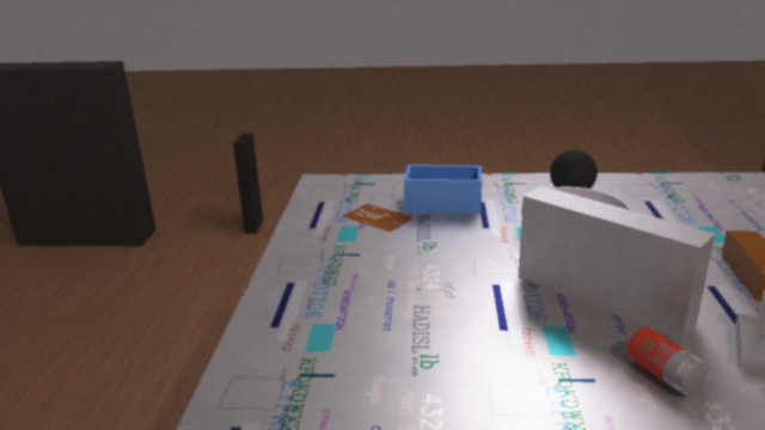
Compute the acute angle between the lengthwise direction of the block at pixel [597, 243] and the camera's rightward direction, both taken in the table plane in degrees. 44
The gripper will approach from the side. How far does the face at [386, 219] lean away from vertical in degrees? 90
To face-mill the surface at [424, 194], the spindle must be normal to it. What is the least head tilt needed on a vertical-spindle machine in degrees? 90
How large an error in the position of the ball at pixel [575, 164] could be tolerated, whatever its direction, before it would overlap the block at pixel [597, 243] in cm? 20
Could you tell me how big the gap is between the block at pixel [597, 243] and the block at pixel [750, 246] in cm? 9
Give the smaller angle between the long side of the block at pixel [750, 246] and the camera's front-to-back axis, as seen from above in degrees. 7
